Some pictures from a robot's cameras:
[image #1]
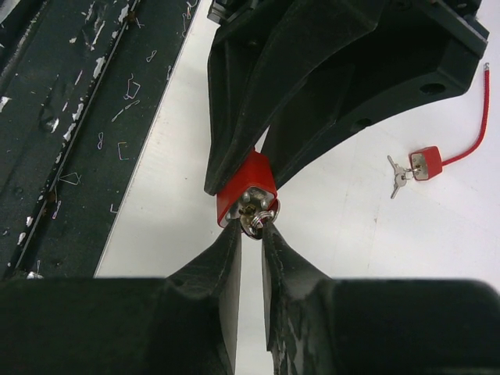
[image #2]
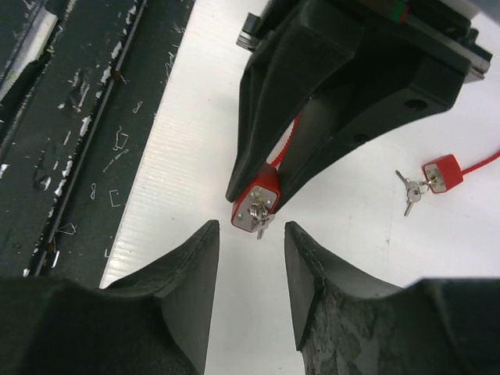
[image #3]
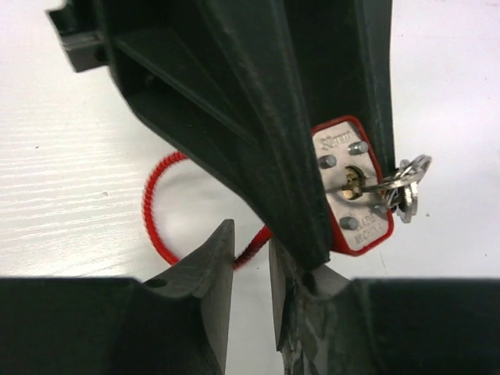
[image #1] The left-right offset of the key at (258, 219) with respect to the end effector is 0.3 cm to the right.
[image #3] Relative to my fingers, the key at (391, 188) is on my right.
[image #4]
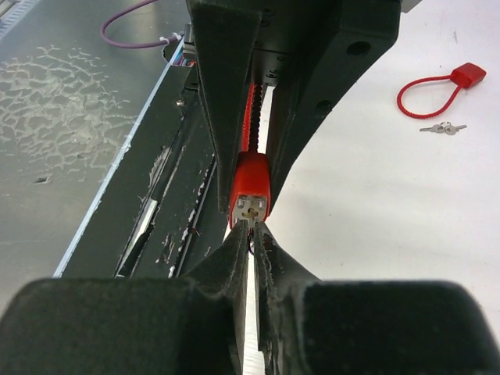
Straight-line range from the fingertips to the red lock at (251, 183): 2.2 cm.
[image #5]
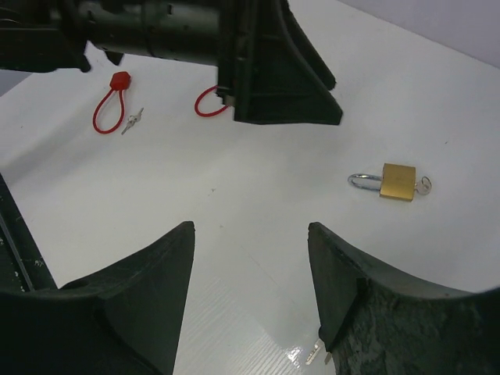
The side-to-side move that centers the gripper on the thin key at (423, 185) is 22.6 cm to the right.
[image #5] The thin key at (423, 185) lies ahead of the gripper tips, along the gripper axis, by 18.2 cm.
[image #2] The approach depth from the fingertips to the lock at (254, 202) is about 2.2 cm.
